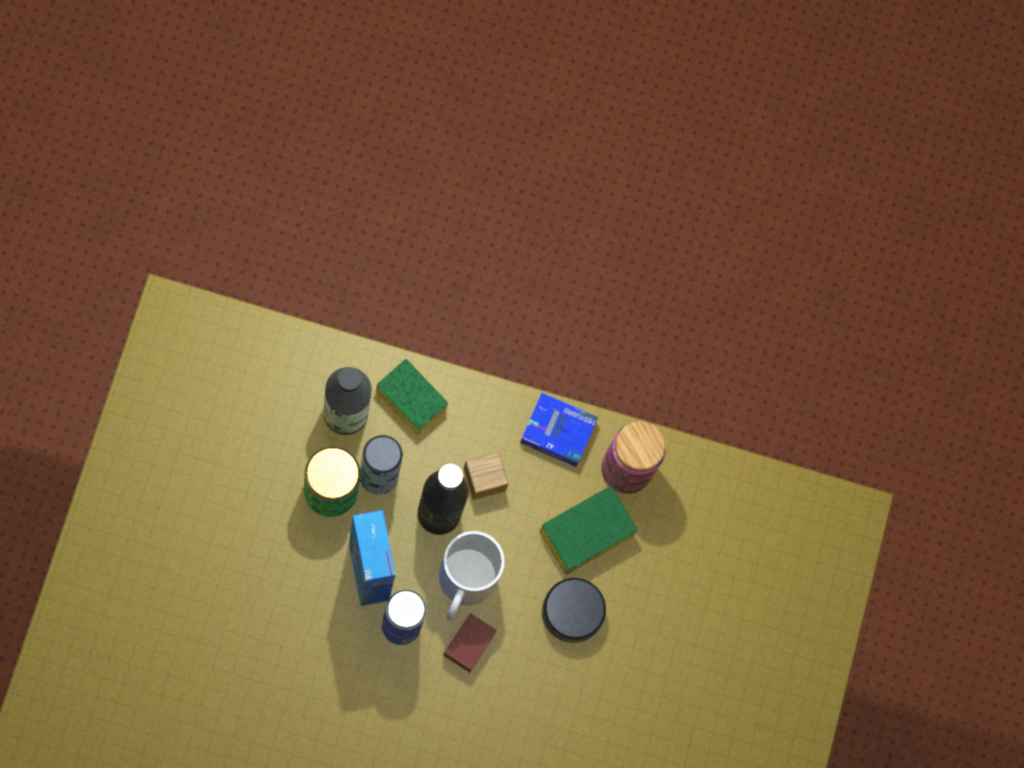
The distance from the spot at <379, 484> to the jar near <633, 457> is 0.34 m.
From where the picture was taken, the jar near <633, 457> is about 3.37 m away.
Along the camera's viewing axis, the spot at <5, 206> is 4.21 m out.
